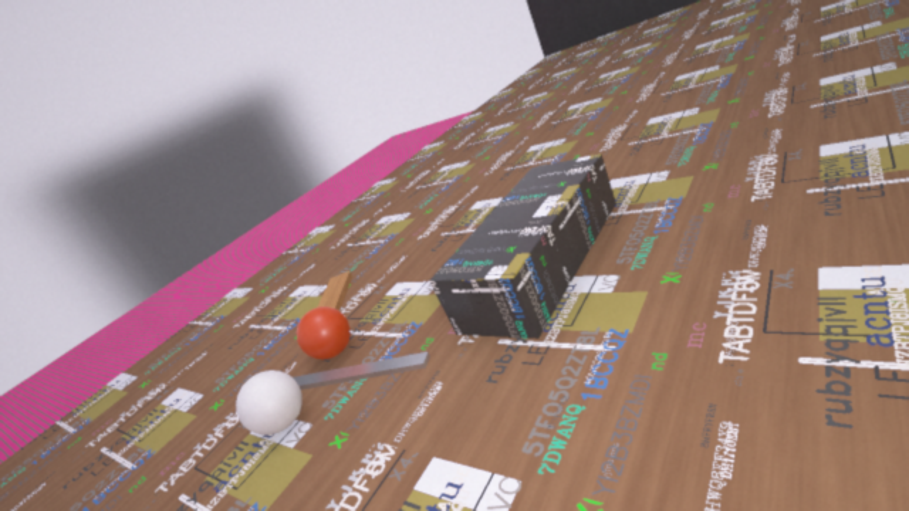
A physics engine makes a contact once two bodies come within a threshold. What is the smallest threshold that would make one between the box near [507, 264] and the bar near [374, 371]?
3.3 cm.

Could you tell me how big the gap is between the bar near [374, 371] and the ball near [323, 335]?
1.5 cm.

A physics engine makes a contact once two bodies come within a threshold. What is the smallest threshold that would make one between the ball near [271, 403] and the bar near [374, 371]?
2.2 cm.

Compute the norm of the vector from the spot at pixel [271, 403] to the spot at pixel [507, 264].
23.8 cm.

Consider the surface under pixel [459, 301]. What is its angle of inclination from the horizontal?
90 deg.

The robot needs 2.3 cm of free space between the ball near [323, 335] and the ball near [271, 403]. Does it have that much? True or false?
True.

